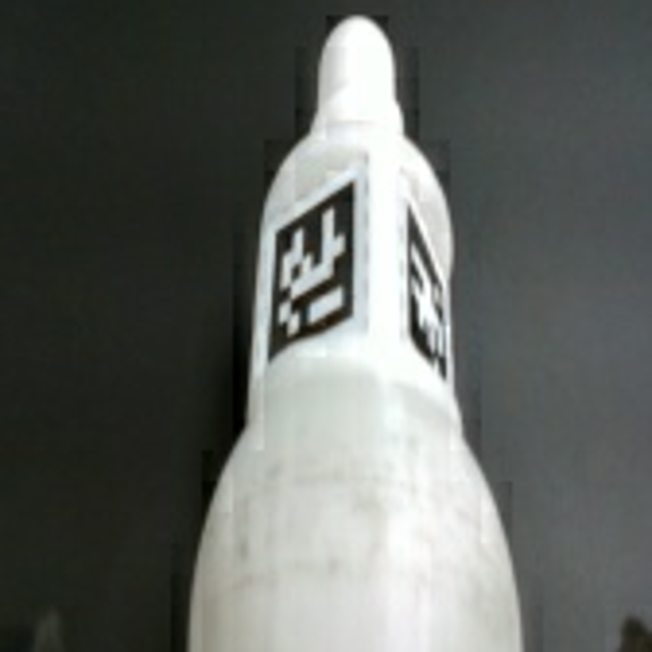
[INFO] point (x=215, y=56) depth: 19 cm.
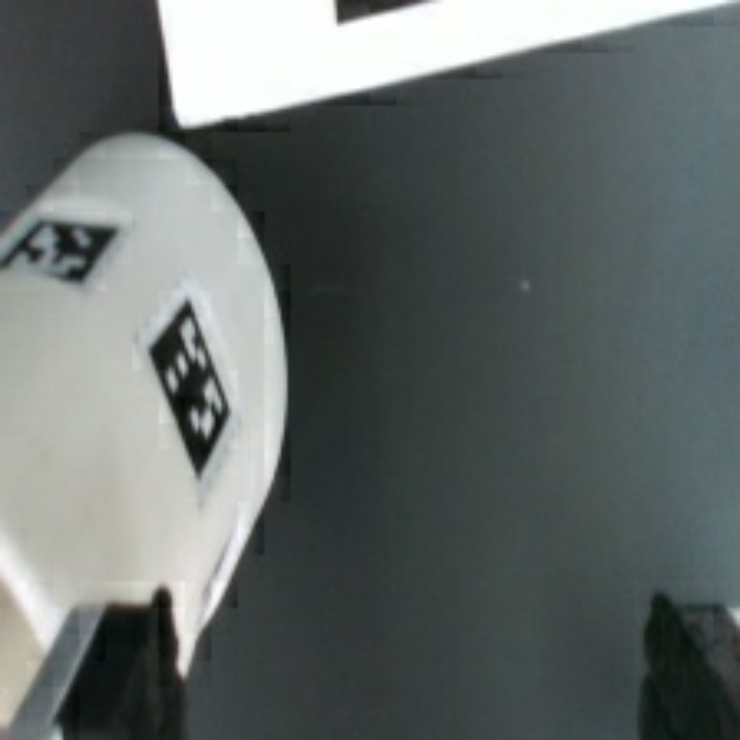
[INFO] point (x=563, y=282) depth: 17 cm.
